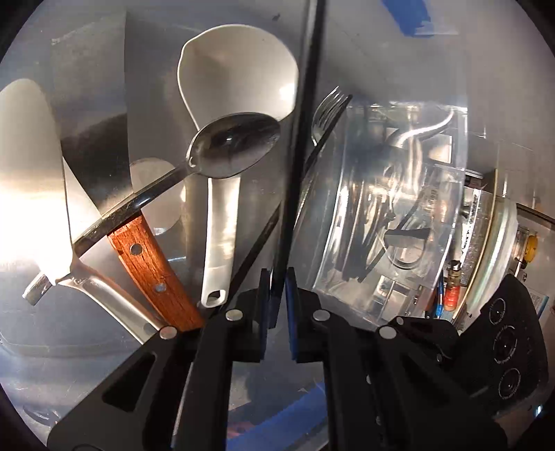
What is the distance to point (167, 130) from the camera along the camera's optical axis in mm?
114

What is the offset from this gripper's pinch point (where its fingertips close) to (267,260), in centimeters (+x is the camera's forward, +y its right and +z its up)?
(7.4, -1.0, 0.0)

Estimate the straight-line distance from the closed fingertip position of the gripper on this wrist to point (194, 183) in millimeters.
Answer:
85

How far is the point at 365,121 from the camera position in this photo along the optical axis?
0.216 meters

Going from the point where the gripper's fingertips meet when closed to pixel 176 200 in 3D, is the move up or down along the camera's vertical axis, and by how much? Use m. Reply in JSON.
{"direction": "up", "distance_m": 0.051}

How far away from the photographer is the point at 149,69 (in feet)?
0.295

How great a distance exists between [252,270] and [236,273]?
1.9 cm

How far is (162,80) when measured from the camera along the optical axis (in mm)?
99

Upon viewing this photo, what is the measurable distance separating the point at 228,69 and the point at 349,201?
0.678ft

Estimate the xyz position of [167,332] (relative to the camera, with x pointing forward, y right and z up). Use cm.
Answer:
(6.5, -4.1, -4.0)

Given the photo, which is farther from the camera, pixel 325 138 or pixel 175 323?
pixel 325 138

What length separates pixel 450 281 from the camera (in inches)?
12.15

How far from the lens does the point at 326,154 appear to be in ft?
0.732

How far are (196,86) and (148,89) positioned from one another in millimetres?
32

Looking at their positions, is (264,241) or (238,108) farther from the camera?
(264,241)

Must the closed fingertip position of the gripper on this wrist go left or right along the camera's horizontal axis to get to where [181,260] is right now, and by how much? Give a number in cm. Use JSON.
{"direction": "left", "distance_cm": 7.0}

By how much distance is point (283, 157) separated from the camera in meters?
0.184

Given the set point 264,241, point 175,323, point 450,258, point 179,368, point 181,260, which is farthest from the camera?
point 450,258

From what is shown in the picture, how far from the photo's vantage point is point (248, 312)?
0.083m

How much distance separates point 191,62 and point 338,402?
17.9cm

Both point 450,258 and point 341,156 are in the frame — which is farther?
point 450,258

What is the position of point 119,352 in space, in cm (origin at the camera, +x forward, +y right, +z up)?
(11.8, -13.3, -10.7)

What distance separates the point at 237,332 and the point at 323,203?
0.644ft

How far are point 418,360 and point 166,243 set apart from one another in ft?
0.507

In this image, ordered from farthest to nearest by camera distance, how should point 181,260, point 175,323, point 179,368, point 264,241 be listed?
point 264,241, point 181,260, point 175,323, point 179,368

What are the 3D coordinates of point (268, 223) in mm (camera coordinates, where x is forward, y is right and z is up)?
(194, -8, 1)

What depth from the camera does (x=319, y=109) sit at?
197 millimetres
